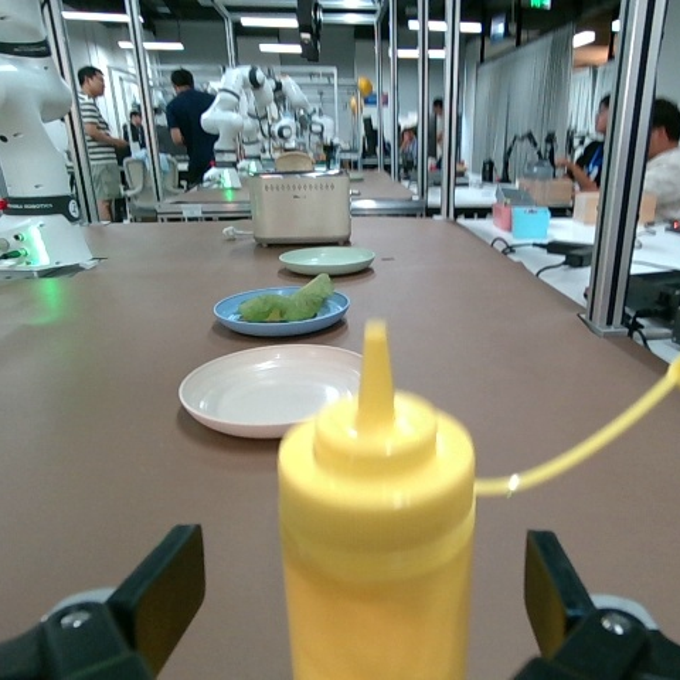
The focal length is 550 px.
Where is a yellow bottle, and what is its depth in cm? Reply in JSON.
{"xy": [378, 471], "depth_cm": 14.7}
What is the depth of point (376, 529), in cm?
14.4
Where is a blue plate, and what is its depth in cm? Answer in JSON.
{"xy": [335, 308], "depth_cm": 83.4}
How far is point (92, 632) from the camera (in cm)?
10.1
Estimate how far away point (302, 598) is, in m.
0.162
